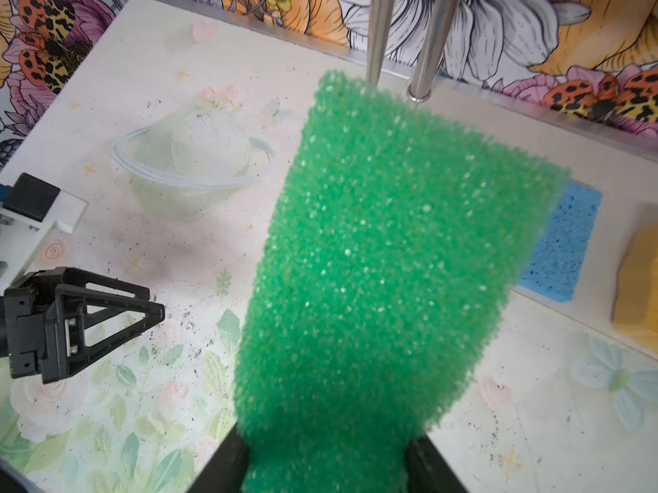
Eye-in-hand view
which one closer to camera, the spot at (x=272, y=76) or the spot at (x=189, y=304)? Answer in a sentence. Of the spot at (x=189, y=304) and the spot at (x=272, y=76), the one nearer the lens is the spot at (x=189, y=304).
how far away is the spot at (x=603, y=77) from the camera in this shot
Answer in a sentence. Measured from the camera, the spot at (x=603, y=77) is 379 mm away.
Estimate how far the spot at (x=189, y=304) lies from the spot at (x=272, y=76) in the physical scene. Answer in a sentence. The vector from the spot at (x=272, y=76) to the spot at (x=189, y=304) has a length of 370 mm.
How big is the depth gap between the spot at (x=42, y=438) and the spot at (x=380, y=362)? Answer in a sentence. Depth-wise, the spot at (x=42, y=438) exceeds the spot at (x=380, y=362) by 273 mm.
